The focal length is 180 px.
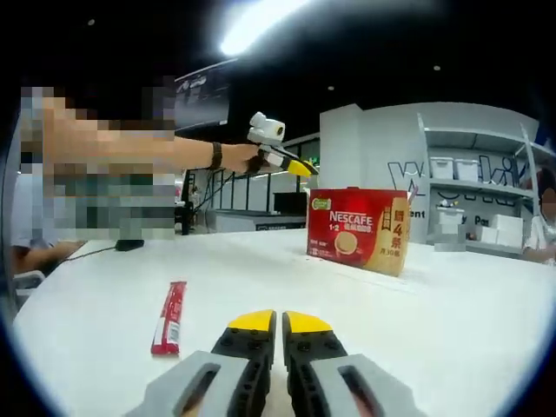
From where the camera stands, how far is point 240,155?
40.3 cm

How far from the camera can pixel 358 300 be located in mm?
228

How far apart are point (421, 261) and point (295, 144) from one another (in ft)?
13.41

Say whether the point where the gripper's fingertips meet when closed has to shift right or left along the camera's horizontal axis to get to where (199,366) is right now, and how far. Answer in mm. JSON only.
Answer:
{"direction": "left", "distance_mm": 40}

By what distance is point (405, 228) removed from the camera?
289 mm

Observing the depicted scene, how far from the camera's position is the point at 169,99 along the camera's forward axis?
1.997 ft

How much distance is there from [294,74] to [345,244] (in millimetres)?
2491

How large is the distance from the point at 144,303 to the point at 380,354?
0.27 metres

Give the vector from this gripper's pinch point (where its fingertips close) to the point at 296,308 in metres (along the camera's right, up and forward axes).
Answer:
(0.010, -0.049, 0.083)

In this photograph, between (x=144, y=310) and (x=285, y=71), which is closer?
(x=144, y=310)

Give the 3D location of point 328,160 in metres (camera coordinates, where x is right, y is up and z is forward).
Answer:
(0.757, 0.995, 2.633)

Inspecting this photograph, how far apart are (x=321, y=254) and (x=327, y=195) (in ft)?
0.47

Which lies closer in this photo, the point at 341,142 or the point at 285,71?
the point at 285,71

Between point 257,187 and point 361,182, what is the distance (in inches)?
126.54

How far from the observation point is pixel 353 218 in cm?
37.1

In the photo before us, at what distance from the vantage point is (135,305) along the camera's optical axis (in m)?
0.16

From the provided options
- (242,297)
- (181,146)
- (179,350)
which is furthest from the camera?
(181,146)

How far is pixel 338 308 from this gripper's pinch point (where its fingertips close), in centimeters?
11.6

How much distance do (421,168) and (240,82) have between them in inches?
110.27

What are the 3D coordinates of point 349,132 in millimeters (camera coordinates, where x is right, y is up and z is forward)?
(1038, 1371, 2331)

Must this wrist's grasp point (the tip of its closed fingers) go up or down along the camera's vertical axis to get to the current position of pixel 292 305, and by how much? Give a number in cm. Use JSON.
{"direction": "down", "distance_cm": 4.8}

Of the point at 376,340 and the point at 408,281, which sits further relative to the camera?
the point at 408,281

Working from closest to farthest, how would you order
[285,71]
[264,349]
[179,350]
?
[264,349] → [179,350] → [285,71]

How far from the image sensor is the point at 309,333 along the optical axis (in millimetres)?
79

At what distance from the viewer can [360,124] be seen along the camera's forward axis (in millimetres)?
2275

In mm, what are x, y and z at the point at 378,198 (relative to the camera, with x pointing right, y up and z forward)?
(197, 53, 326)

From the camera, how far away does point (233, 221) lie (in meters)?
2.53
